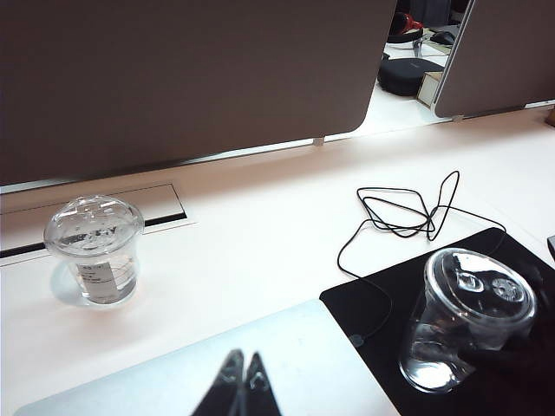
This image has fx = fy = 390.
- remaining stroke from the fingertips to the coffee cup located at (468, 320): 0.179 m.
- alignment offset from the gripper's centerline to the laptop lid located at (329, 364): 0.055 m right / 0.270 m down.
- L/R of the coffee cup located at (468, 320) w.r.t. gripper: Right.
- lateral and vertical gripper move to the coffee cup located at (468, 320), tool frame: 0.159 m right / 0.160 m down.
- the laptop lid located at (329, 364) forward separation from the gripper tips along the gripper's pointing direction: 0.224 m.
